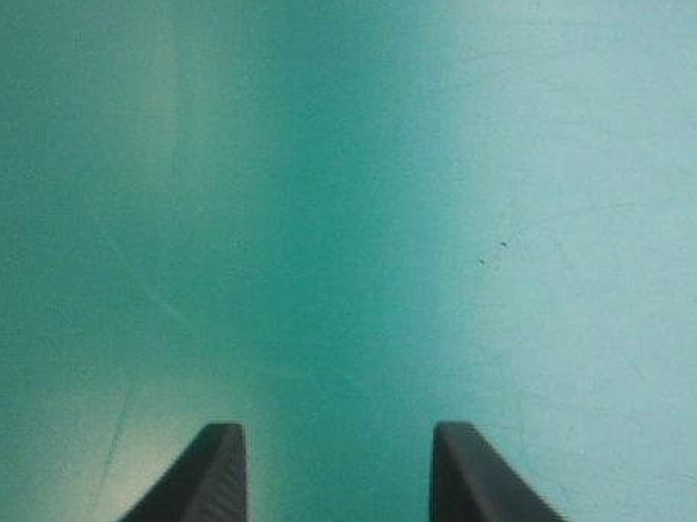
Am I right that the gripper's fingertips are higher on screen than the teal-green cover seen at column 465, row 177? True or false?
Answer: false
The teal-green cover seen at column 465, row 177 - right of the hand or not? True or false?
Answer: true
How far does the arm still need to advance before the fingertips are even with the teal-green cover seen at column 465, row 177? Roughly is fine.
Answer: 11 in
